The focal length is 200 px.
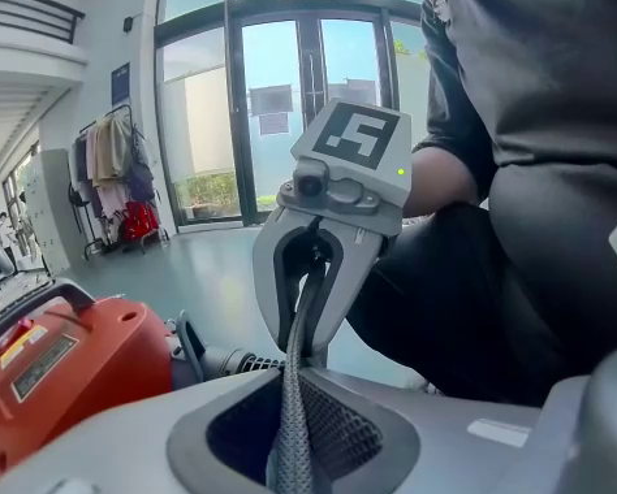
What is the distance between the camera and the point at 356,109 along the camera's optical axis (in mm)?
148

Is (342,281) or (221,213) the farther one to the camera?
(221,213)

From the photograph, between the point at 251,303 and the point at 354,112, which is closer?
the point at 354,112

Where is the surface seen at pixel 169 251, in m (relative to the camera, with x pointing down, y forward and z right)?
(0.011, 1.349, -1.097)

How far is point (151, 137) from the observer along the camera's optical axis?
4.629ft

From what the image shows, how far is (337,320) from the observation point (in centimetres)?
12.7

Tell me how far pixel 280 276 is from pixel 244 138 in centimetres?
187.4

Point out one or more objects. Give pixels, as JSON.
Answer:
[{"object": "mesh", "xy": [296, 466]}]

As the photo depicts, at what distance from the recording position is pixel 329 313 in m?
0.129

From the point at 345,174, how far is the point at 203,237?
1.782 metres

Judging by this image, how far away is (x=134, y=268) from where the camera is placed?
1.087 meters

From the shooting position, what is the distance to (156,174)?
1.525m

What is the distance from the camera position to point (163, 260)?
1.197 metres

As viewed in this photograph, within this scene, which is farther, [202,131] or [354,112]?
[202,131]

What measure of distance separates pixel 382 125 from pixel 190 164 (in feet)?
6.859

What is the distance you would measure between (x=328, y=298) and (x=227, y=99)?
2.078 metres

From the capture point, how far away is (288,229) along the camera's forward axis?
0.518ft

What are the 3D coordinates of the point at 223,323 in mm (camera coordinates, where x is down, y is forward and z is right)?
(294, 684, -332)
